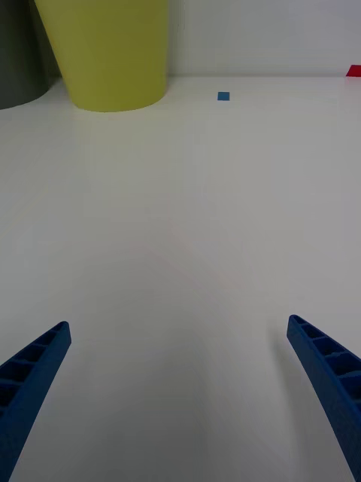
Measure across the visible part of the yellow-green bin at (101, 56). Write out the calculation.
Real size: about 15.7 cm
Opposite edges: (55, 55), (166, 55)
Size in the image = 166 - 55 = 111 px
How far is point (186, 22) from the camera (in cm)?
48.9
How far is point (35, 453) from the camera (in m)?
0.140
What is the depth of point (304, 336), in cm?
12.4
